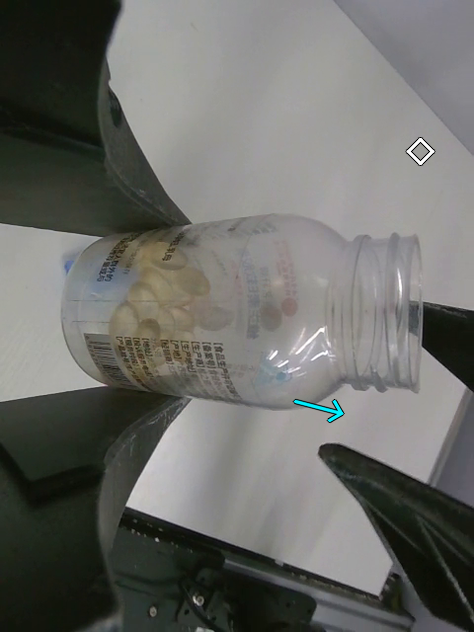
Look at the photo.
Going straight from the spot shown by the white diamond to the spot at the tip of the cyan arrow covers 42.0cm.
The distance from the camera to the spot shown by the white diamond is 59.6cm.
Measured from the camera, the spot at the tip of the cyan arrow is 55.6cm away.
